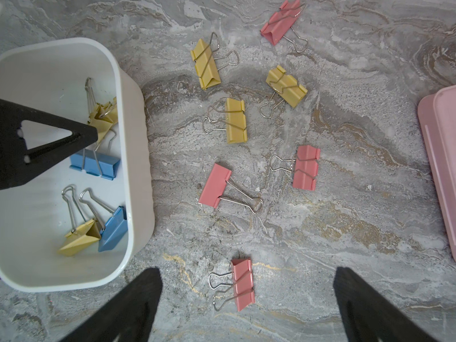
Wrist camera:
* **the blue clip near <94, 164> left/right of gripper:** left
* **left or right from the fingertips to the storage box near <140, 177>:** left
* **estimated depth of the blue clip near <94, 164> (cm):** 25.1
* **remaining fingertip advance to the storage box near <140, 177> (cm):** 13.5
